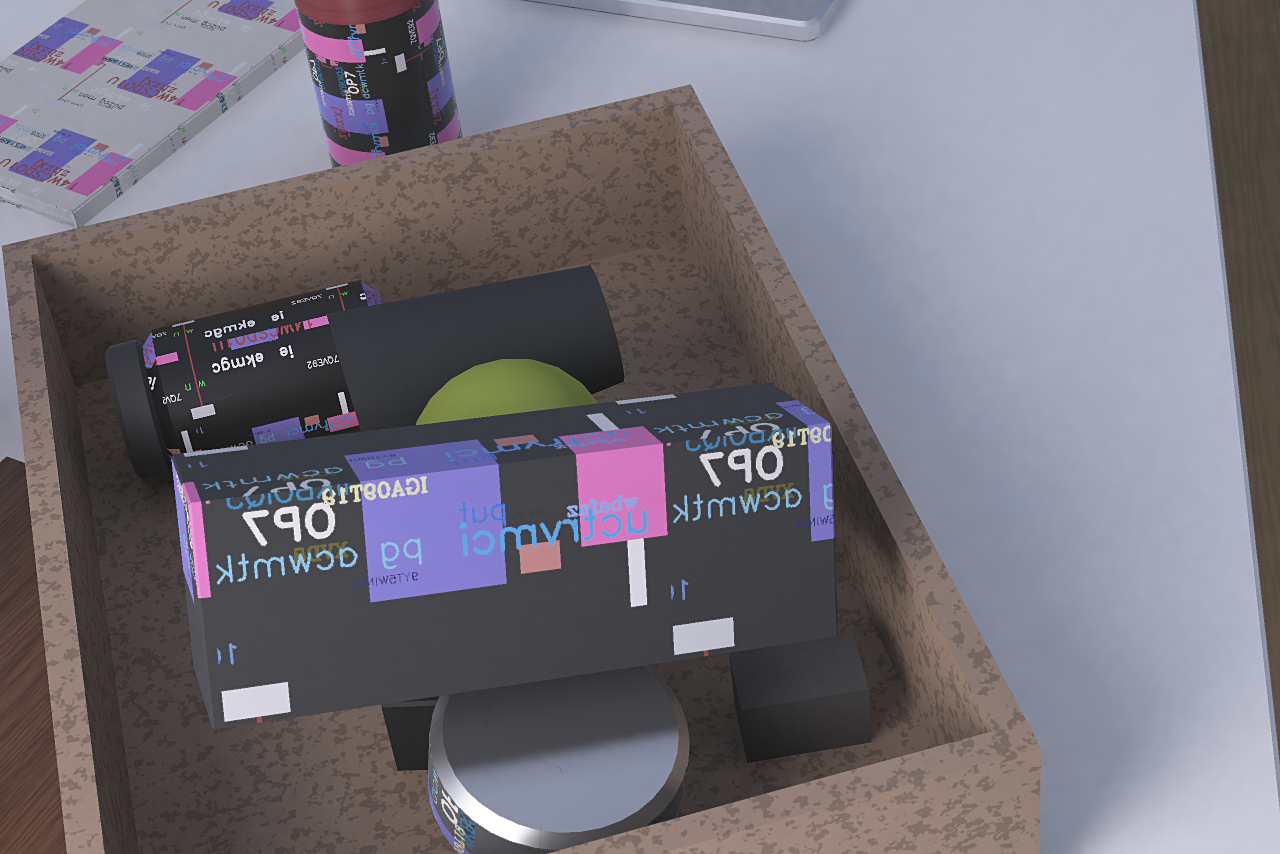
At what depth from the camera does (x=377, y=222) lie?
103.6 centimetres

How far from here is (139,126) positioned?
1.185m

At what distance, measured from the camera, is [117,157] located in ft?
3.826

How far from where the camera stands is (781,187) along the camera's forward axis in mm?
1111

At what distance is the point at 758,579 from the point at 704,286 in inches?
11.69

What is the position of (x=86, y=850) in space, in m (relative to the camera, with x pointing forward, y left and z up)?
(0.758, 0.174, -0.133)

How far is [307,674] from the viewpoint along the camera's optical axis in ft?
2.453

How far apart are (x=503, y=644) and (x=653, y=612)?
1.95 inches

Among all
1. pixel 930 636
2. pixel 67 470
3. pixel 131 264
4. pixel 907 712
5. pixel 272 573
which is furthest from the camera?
pixel 131 264

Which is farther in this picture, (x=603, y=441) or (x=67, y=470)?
(x=67, y=470)

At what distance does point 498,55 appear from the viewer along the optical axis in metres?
1.219

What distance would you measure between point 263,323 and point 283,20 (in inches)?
12.82

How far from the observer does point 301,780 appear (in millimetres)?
867

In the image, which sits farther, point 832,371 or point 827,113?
point 827,113

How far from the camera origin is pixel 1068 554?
91.7 cm

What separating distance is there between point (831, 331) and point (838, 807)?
32.8cm

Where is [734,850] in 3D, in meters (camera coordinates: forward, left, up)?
(0.743, -0.029, -0.130)
